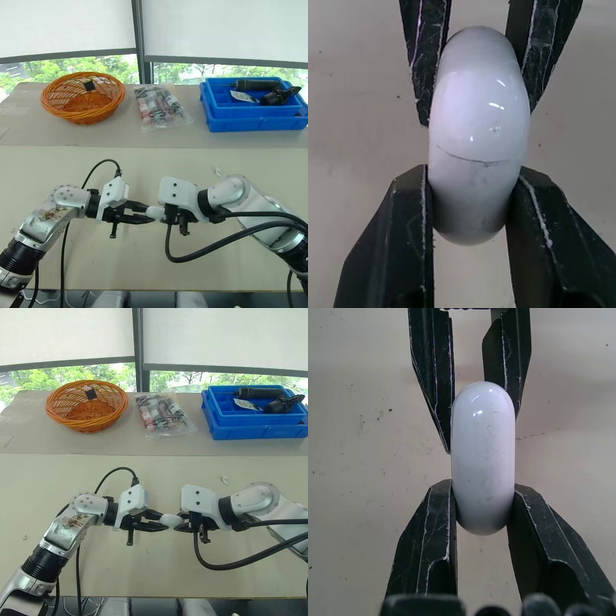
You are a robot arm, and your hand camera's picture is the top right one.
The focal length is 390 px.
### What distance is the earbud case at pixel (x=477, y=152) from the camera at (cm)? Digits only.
7.2

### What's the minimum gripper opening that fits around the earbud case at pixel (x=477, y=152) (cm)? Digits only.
1.9

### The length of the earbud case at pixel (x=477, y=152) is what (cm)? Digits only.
5.1

